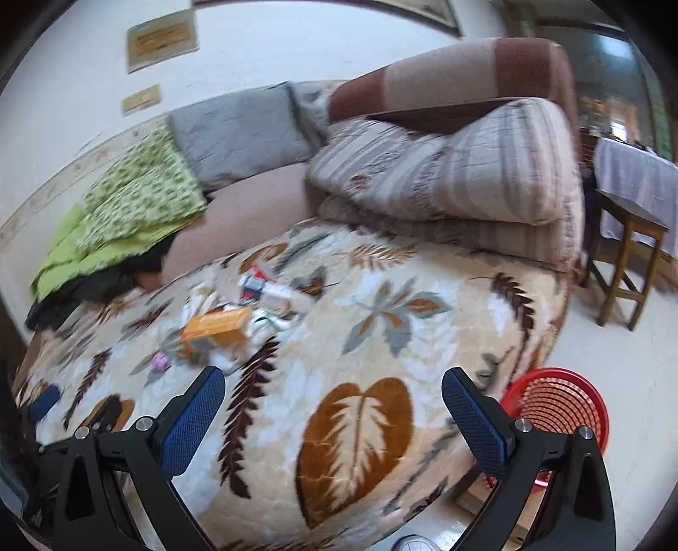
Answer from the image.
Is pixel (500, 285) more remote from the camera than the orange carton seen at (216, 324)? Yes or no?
yes
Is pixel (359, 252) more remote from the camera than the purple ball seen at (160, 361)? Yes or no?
yes
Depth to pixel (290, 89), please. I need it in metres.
0.782 metres
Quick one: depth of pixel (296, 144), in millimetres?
884 millimetres
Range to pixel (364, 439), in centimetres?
22.0 centimetres
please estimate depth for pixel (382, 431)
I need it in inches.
8.9 inches
